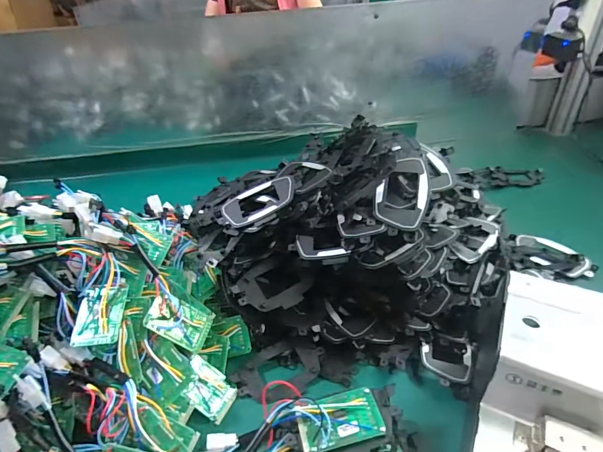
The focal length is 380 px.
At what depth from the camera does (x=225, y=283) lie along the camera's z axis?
50.0cm

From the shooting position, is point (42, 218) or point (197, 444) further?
point (42, 218)

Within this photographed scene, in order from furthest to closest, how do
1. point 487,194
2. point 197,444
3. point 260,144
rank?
point 260,144 > point 487,194 > point 197,444

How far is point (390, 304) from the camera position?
50.3cm

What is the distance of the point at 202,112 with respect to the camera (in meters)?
1.20

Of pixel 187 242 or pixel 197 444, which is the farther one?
pixel 187 242

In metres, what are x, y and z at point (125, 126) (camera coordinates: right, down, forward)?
(-0.557, -0.313, 1.162)

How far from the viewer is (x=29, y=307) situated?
42.1 centimetres

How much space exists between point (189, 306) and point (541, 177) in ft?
2.68

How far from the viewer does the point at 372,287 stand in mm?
508

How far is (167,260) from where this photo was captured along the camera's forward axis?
20.67 inches

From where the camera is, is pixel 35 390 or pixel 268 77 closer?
pixel 35 390

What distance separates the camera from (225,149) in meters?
0.92

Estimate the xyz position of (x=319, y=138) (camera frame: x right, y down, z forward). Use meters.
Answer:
(0.027, -0.139, 0.603)

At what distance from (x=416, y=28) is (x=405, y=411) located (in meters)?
1.41

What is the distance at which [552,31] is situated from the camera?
944 millimetres

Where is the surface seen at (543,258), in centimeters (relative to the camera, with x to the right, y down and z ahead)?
(38.0, 5.1, 62.2)

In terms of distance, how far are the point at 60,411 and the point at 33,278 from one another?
0.15 m

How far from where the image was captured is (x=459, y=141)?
1.03 meters

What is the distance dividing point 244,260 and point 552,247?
19.71 inches

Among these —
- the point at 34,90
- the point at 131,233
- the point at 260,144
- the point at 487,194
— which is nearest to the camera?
the point at 131,233

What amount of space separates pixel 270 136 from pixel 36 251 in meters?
0.62

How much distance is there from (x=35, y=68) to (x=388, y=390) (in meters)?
1.38
